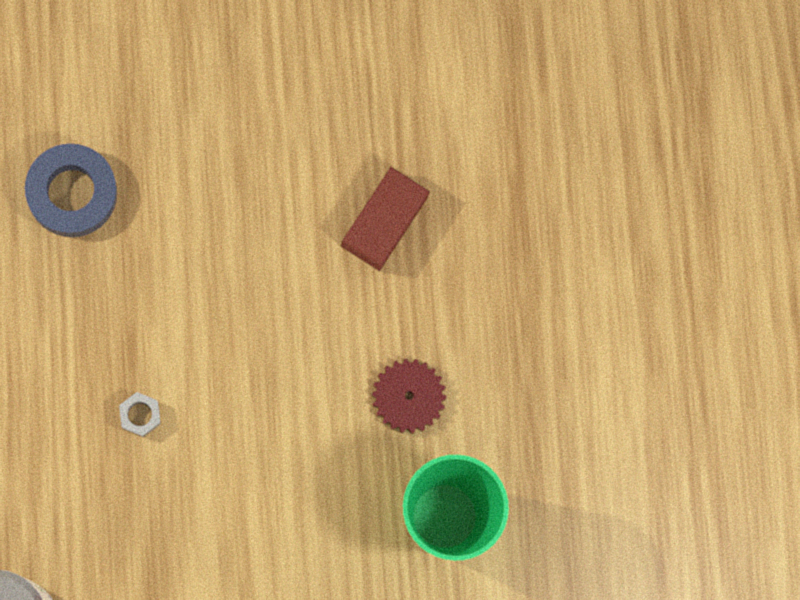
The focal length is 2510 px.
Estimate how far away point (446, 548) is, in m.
1.674
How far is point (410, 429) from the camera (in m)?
1.691
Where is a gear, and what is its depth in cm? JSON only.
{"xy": [415, 385], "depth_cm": 169.5}
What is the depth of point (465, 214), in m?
1.725
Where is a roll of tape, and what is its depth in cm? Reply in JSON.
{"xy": [63, 163], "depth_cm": 169.3}
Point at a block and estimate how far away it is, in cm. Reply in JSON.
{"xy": [385, 218], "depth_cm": 169.4}
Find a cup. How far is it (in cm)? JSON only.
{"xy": [455, 507], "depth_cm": 169.0}
